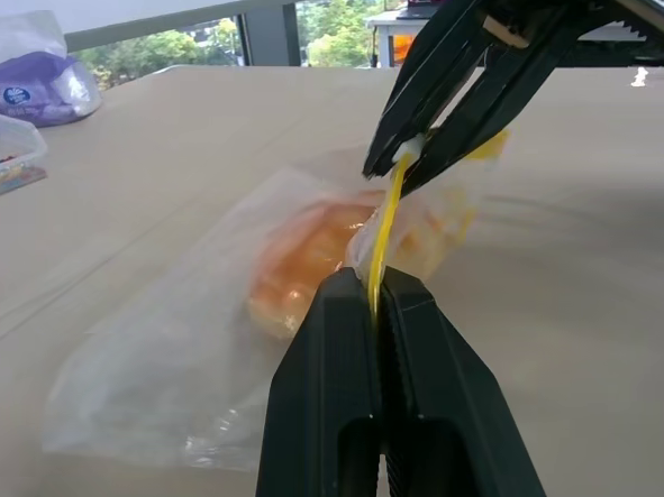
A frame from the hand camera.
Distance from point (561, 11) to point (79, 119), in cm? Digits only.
57.2
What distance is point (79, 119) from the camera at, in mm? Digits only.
545
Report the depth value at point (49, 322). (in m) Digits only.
0.221
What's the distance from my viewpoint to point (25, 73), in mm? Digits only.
463
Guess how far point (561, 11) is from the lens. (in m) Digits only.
0.134
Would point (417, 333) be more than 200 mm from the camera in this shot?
No.
